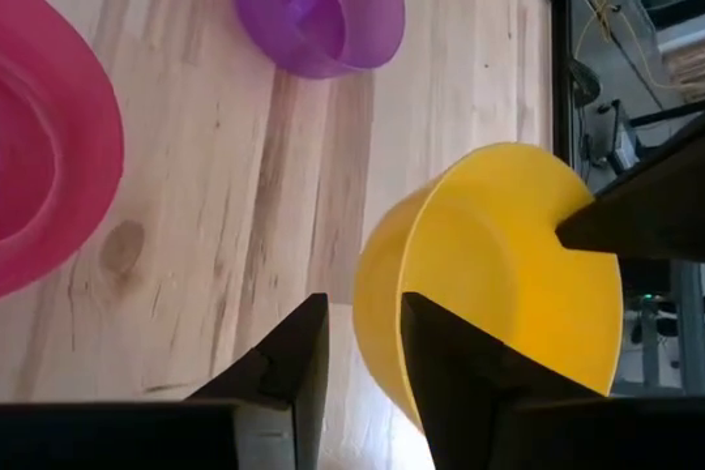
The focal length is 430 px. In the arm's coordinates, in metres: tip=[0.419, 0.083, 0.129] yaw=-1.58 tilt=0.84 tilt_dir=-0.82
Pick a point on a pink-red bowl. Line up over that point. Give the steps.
Pink-red bowl: pixel (13, 123)
Going straight down, the gripper lands at: (183, 312)
Offset right in the picture ≈ -0.080 m
Offset up in the picture ≈ 0.075 m
Picture right, in the arm's axes = (cos(yaw), sin(yaw)) = (cos(-1.58), sin(-1.58)) = (-0.009, -1.000)
Picture up, in the arm's axes = (-sin(yaw), cos(yaw)) = (1.000, -0.009)
Move = offset right × picture right + offset up × picture up = -0.080 × (-0.009, -1.000) + 0.075 × (1.000, -0.009) = (0.076, 0.079) m
New position = tip + move = (0.419, 0.083) + (0.076, 0.079) = (0.495, 0.162) m
Length of the move = √(0.076² + 0.079²) = 0.110 m
Lined up before the move (within 0.02 m)? 0.110 ≥ 0.02, so no
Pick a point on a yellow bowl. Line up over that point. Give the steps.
Yellow bowl: pixel (462, 247)
Going straight down, the gripper lands at: (183, 312)
Offset right in the picture ≈ 0.085 m
Offset up in the picture ≈ 0.028 m
Picture right, in the arm's axes = (cos(yaw), sin(yaw)) = (cos(-1.58), sin(-1.58)) = (-0.009, -1.000)
Picture up, in the arm's axes = (-sin(yaw), cos(yaw)) = (1.000, -0.009)
Move = offset right × picture right + offset up × picture up = 0.085 × (-0.009, -1.000) + 0.028 × (1.000, -0.009) = (0.027, -0.085) m
New position = tip + move = (0.419, 0.083) + (0.027, -0.085) = (0.446, -0.002) m
Length of the move = √(0.027² + (-0.085)²) = 0.089 m
Lined up before the move (within 0.02 m)? 0.089 ≥ 0.02, so no
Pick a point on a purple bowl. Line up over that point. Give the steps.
Purple bowl: pixel (332, 25)
Going straight down, the gripper lands at: (183, 312)
Offset right in the picture ≈ 0.090 m
Offset up in the picture ≈ 0.201 m
Picture right, in the arm's axes = (cos(yaw), sin(yaw)) = (cos(-1.58), sin(-1.58)) = (-0.009, -1.000)
Picture up, in the arm's axes = (-sin(yaw), cos(yaw)) = (1.000, -0.009)
Move = offset right × picture right + offset up × picture up = 0.090 × (-0.009, -1.000) + 0.201 × (1.000, -0.009) = (0.200, -0.092) m
New position = tip + move = (0.419, 0.083) + (0.200, -0.092) = (0.619, -0.009) m
Length of the move = √(0.200² + (-0.092)²) = 0.220 m
Lined up before the move (within 0.02 m)? 0.220 ≥ 0.02, so no
